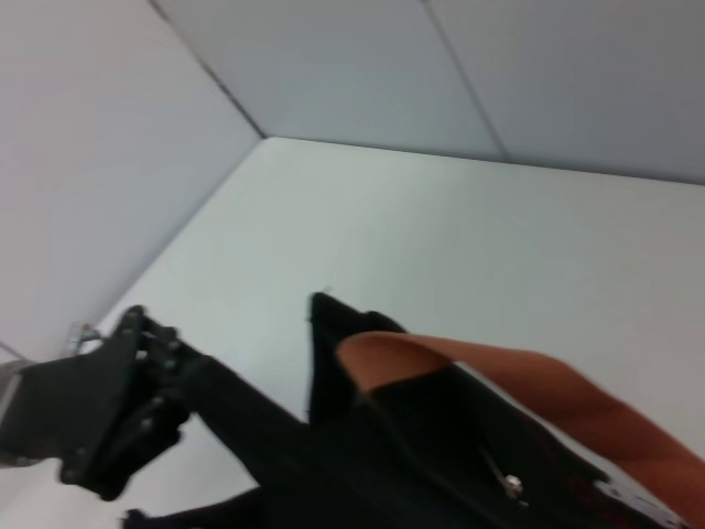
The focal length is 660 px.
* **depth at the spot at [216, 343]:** 640 mm
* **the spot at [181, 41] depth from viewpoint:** 812 mm
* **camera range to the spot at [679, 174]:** 472 mm
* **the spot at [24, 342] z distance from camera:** 771 mm
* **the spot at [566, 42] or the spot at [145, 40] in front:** the spot at [566, 42]
